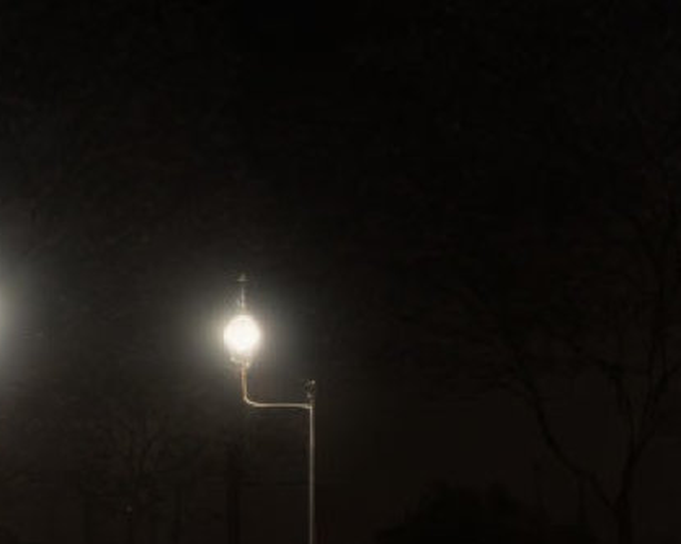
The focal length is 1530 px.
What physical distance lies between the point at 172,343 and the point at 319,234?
3611 mm

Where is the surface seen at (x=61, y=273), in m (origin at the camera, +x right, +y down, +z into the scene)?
(-4.97, 0.04, 27.57)

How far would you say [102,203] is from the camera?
92.0 feet

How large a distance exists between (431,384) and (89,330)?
693 centimetres

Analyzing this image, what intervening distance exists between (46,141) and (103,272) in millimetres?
2805

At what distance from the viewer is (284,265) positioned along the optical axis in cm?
3068

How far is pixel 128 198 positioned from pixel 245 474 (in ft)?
37.5

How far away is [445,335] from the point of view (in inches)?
1184

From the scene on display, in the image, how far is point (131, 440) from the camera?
36.9 meters

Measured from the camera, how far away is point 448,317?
98.5 feet

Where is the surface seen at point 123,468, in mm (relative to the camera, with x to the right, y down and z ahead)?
(-5329, 4812, 37591)

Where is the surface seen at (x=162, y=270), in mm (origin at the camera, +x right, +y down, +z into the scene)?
(-3369, -19, 29266)

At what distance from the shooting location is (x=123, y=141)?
2788 centimetres

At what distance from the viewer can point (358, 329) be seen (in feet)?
98.6

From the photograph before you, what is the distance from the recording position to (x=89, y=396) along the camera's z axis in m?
30.1

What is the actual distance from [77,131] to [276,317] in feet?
19.2

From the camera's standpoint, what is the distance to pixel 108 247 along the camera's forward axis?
91.8 ft
